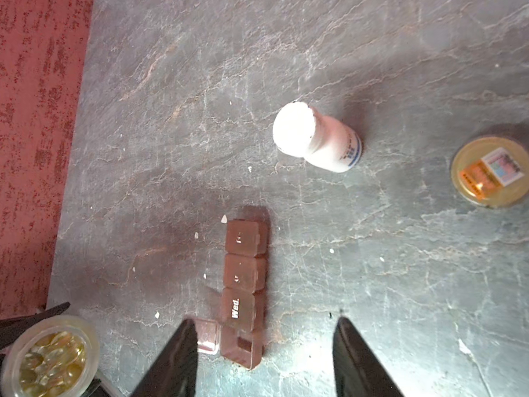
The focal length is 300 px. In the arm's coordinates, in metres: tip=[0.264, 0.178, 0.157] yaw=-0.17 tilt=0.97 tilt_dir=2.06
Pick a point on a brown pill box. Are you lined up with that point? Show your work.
Brown pill box: pixel (243, 273)
Going straight down, the gripper lands at: (400, 288)
Error right in the picture ≈ -0.123 m
Error up in the picture ≈ 0.005 m
Picture right, in the arm's axes = (cos(yaw), sin(yaw)) = (cos(-0.17), sin(-0.17)) = (0.986, -0.169)
Picture up, in the arm's axes = (-sin(yaw), cos(yaw)) = (0.169, 0.986)
Move = error right · picture right + error up · picture up = -0.123 · (0.986, -0.169) + 0.005 · (0.169, 0.986) = (-0.120, 0.026) m
New position = tip + move = (0.264, 0.178) + (-0.120, 0.026) = (0.144, 0.204) m
Length of the move = √((-0.120)² + 0.026²) = 0.123 m
Lined up (within 0.02 m)? 0.123 ≥ 0.02, so no
